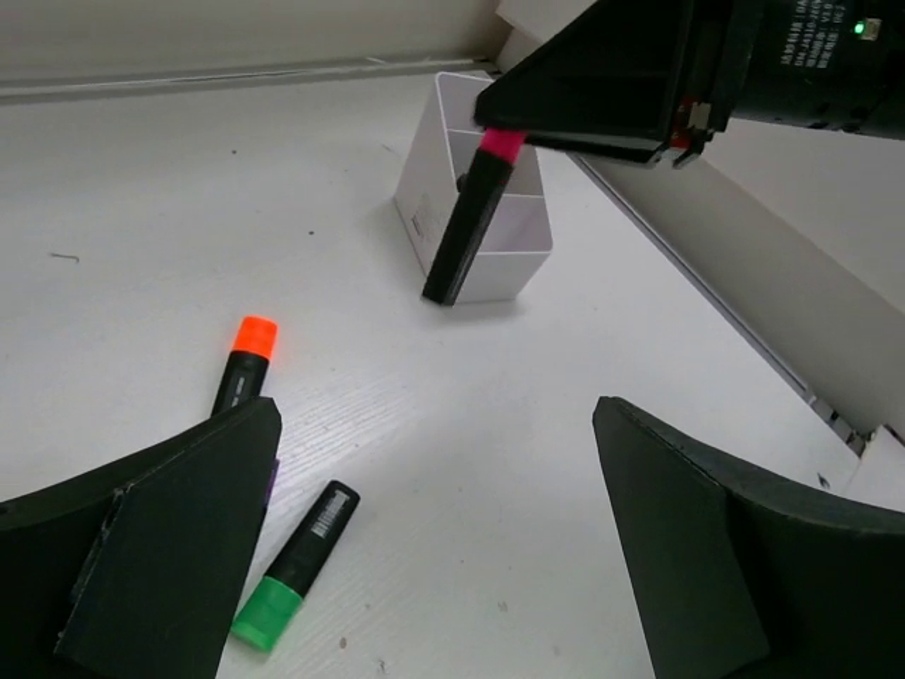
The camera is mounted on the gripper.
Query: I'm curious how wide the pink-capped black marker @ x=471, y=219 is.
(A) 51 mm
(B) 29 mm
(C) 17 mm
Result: (C) 17 mm
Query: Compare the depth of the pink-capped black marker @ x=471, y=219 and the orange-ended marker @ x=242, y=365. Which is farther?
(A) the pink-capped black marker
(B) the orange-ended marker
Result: (B) the orange-ended marker
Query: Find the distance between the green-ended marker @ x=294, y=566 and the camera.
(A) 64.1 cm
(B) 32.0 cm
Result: (B) 32.0 cm
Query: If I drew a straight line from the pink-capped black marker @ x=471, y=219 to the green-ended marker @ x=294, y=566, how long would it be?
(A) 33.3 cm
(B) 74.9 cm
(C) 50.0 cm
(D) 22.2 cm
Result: (D) 22.2 cm
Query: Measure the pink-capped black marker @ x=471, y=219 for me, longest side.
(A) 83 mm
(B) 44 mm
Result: (A) 83 mm
